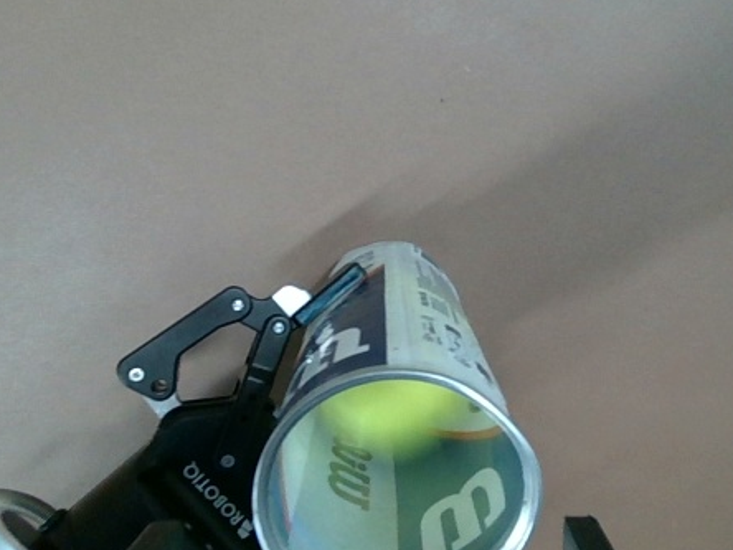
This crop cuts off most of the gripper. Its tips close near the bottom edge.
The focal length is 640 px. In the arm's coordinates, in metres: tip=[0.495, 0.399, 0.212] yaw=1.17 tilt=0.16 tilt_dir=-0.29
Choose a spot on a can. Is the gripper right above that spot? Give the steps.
Can: pixel (439, 336)
Going straight down, the gripper lands at: (383, 383)
Offset right in the image ≈ 0.020 m
Offset up in the image ≈ 0.035 m
Image right, in the arm's axes = (cos(yaw), sin(yaw)) = (cos(1.17), sin(1.17)) = (0.390, 0.921)
Image up, in the arm's axes = (-sin(yaw), cos(yaw)) = (-0.921, 0.390)
Move = offset right * image right + offset up * image up = 0.020 * (0.390, 0.921) + 0.035 * (-0.921, 0.390) = (-0.024, 0.032) m
Goal = tip + move = (0.495, 0.399) + (-0.024, 0.032) = (0.471, 0.431) m
Distance to move = sqrt((-0.024)^2 + 0.032^2) = 0.040 m
Lined up (within 0.02 m)? 0.040 >= 0.02, so no
